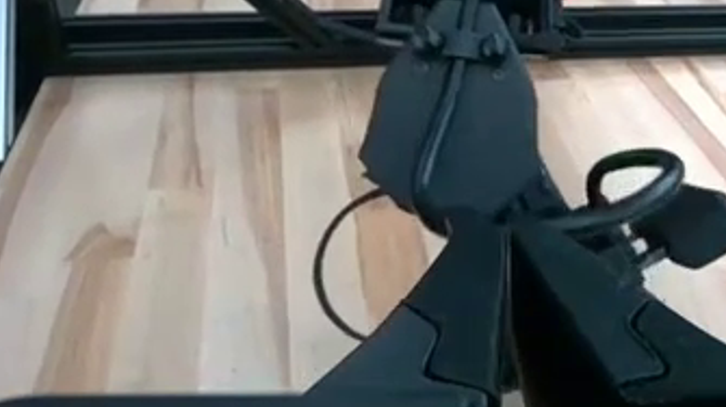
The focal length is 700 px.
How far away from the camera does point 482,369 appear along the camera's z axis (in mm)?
62

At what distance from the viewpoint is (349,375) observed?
0.063 metres

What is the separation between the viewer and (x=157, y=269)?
44.1cm

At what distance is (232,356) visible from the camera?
0.393 metres

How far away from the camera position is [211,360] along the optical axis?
1.287 feet

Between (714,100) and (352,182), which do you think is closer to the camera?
(352,182)

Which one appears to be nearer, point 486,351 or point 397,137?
point 486,351

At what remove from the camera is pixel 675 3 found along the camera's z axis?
71.2cm

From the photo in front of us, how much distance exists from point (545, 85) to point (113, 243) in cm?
36.9

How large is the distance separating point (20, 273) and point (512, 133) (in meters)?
0.323

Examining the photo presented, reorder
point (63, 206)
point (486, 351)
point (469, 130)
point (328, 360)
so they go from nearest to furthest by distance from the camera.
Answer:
1. point (486, 351)
2. point (469, 130)
3. point (328, 360)
4. point (63, 206)

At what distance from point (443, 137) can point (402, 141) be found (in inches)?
0.59

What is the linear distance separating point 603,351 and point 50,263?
0.431 meters

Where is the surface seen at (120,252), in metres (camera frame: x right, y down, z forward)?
(-0.144, 0.028, 0.451)

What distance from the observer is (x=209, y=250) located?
17.84 inches

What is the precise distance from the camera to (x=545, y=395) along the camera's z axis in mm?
84

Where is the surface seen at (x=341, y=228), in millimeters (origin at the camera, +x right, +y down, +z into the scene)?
(-12, 15, 469)

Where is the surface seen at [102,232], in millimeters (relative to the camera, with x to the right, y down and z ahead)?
(-159, 17, 464)

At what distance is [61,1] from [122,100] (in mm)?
145

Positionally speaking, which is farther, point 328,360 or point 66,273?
point 66,273

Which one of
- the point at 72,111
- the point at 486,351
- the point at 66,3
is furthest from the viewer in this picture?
the point at 66,3

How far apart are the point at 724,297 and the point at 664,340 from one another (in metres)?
0.411

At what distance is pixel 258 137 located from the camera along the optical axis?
0.542m
